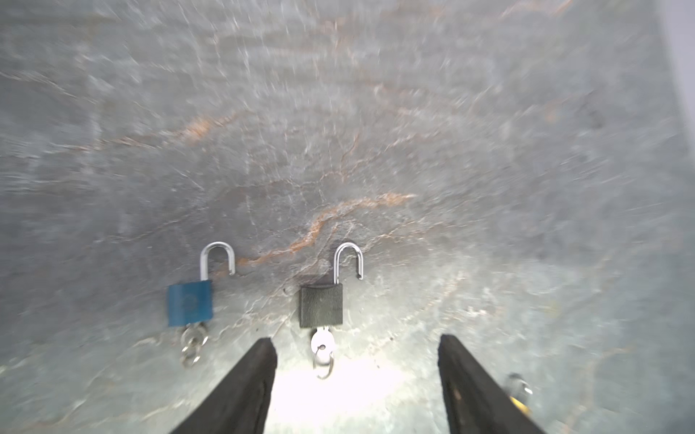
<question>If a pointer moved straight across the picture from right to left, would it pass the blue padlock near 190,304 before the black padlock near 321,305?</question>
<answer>no</answer>
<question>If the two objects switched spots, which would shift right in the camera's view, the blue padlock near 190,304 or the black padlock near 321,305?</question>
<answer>the blue padlock</answer>
